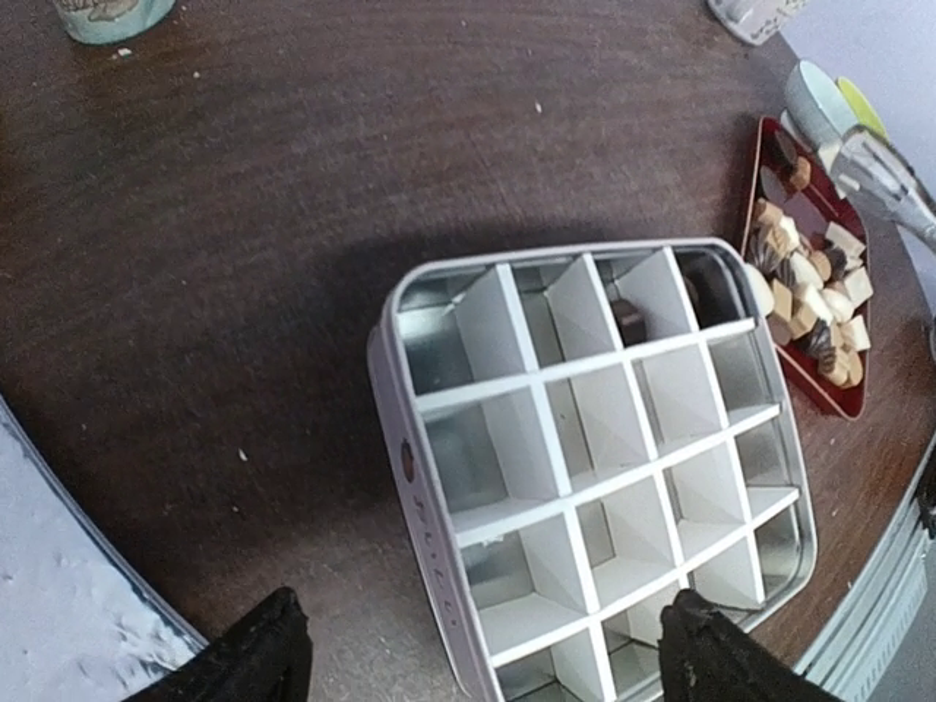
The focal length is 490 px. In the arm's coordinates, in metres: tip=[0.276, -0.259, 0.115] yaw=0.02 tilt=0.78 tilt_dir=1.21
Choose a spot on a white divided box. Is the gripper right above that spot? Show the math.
White divided box: pixel (557, 562)
Going straight down, the gripper lands at: (395, 562)
Error right in the image ≈ 0.054 m
Error up in the image ≈ 0.003 m
Image right, in the arm's axes = (cos(yaw), sin(yaw)) = (cos(0.02), sin(0.02)) = (1.000, 0.020)
Image up, in the arm's axes = (-sin(yaw), cos(yaw)) = (-0.020, 1.000)
Move = error right * image right + error up * image up = 0.054 * (1.000, 0.020) + 0.003 * (-0.020, 1.000) = (0.054, 0.004) m
Target = tip + move = (0.276, -0.259) + (0.054, 0.004) = (0.330, -0.255) m
Distance to move = sqrt(0.054^2 + 0.004^2) = 0.054 m
Lined up (within 0.02 m)? 0.054 >= 0.02, so no
